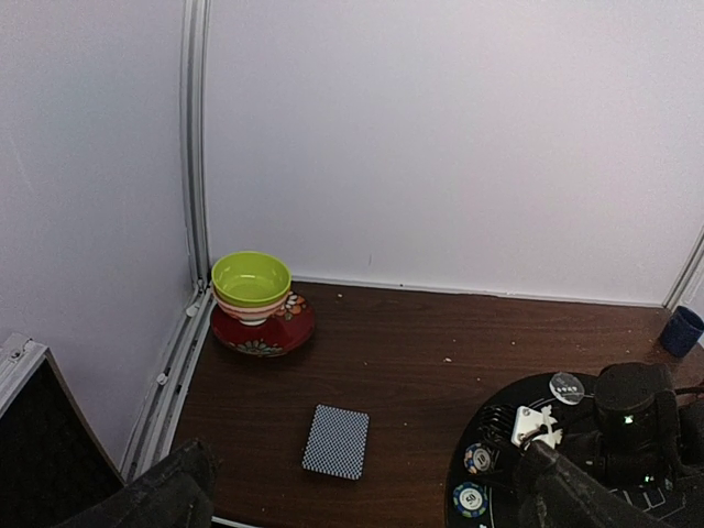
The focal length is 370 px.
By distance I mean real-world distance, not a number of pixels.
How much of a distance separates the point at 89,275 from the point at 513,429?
421mm

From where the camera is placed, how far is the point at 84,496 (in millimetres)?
204

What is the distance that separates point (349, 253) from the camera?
0.655 meters

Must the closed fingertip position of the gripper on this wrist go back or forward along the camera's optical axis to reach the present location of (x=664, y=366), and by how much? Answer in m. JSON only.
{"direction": "forward", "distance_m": 0.131}

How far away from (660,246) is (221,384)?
0.953 metres

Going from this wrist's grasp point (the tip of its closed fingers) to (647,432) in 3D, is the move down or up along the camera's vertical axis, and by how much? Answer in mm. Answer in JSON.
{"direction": "down", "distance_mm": 73}

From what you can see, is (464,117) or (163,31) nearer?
(163,31)

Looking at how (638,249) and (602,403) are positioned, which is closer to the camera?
(602,403)

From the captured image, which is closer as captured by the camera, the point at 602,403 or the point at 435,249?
the point at 602,403

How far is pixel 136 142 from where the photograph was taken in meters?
0.364

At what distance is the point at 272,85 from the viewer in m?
0.494

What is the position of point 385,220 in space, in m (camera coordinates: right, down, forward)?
(0.042, -0.094, 0.624)

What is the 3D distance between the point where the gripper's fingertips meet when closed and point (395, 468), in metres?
0.329

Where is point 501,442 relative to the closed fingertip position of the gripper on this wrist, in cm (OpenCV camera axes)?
(11.9, 9.0, 18.7)

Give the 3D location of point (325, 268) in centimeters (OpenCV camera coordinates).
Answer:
(-6.5, -1.2, 67.0)

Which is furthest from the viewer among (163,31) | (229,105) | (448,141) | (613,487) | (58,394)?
(448,141)

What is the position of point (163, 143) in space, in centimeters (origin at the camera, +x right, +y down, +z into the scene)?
(-27.2, -18.2, 43.9)

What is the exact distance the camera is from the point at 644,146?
55.5cm

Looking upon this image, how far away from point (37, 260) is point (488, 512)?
493 mm

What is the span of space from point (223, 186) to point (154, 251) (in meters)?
0.175

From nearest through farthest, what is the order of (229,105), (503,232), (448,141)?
(229,105)
(448,141)
(503,232)

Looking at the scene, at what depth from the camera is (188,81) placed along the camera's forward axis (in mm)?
455

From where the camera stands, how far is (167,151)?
1.508ft

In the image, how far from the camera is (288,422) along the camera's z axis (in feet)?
1.343

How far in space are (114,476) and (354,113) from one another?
547mm

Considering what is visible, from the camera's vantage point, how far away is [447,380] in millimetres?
500

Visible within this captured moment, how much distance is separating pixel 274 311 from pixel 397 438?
0.769 feet
